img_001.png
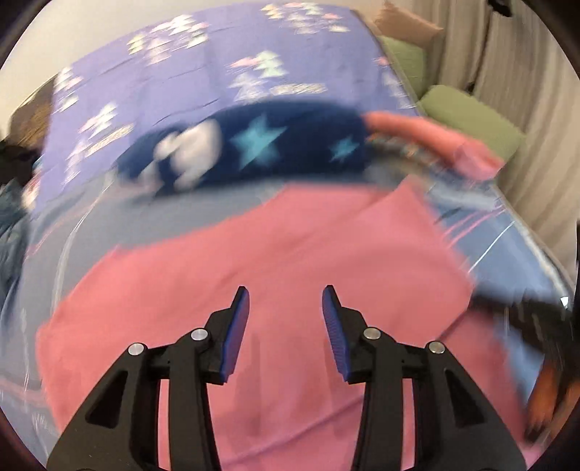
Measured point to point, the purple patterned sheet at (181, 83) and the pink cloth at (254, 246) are 64 cm apart.
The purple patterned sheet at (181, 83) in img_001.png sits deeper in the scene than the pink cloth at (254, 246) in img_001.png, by 31 cm.
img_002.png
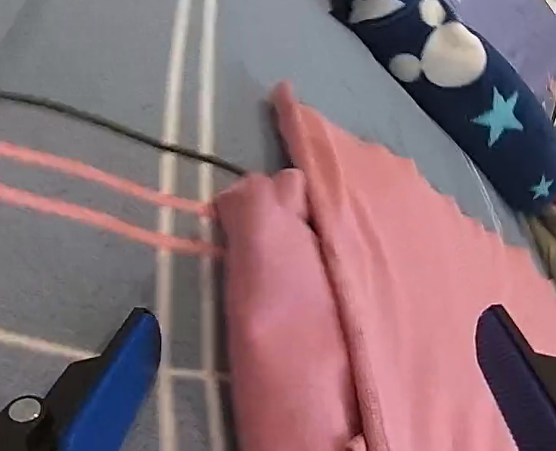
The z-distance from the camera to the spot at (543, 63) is 102 cm.
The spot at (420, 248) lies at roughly 22 cm from the camera.
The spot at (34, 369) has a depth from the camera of 9 cm.
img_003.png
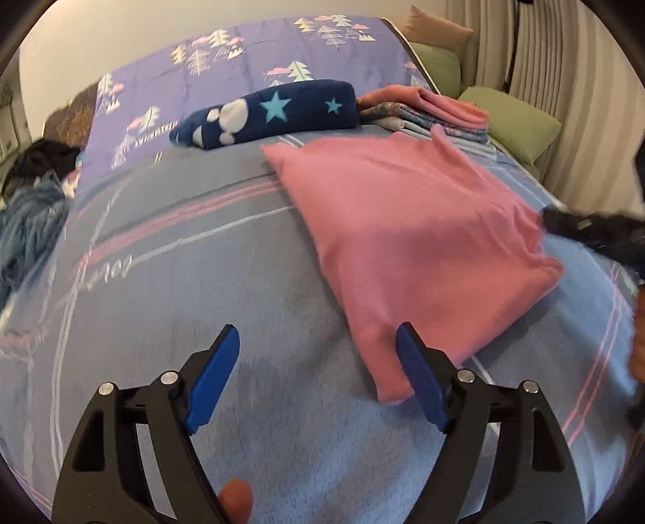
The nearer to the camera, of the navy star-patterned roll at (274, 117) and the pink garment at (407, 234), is the pink garment.
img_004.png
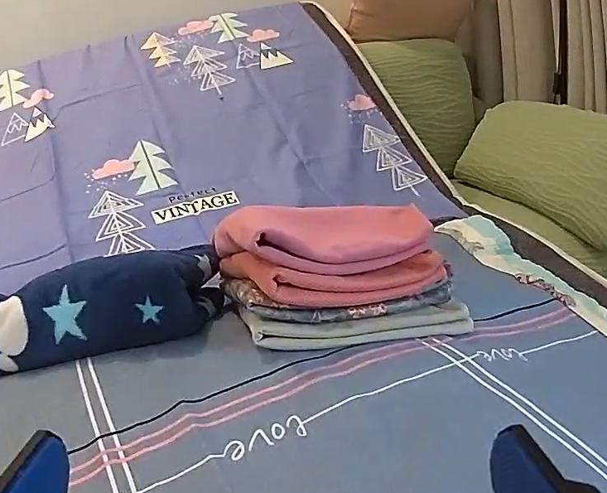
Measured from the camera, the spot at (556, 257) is 81 cm away.
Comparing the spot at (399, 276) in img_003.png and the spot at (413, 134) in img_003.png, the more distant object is the spot at (413, 134) in img_003.png.
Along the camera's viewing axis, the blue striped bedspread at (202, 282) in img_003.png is 16 cm out.
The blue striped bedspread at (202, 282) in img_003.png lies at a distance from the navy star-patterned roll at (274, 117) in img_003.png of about 32 cm.
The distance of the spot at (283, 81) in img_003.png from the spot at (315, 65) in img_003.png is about 17 cm.
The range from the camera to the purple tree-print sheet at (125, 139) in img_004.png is 104 cm.
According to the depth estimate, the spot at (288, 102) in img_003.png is 34 cm from the camera.
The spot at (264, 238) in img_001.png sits 20 cm from the camera.
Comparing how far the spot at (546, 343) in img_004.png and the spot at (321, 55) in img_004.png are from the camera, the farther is the spot at (321, 55) in img_004.png.
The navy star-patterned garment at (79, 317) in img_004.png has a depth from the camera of 48 cm.
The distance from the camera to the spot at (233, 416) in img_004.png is 39 cm.
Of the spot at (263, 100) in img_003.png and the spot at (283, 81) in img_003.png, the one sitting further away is the spot at (283, 81) in img_003.png.
